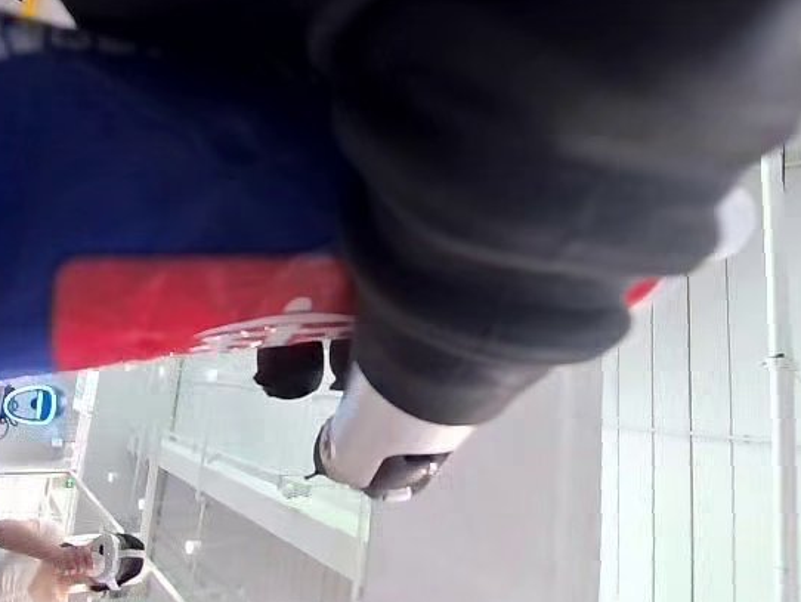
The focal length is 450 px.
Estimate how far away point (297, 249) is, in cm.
9.8
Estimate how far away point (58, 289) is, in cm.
8.5
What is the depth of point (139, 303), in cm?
9.1
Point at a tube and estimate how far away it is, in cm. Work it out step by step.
Location: (86, 241)
Endpoints: (105, 39), (105, 364)
Apparent span = 364 - 39 = 325 px
Real span: about 6.1 cm
Depth = focal length * real span / apparent span = 450 * 6.1 / 325 = 8.4 cm
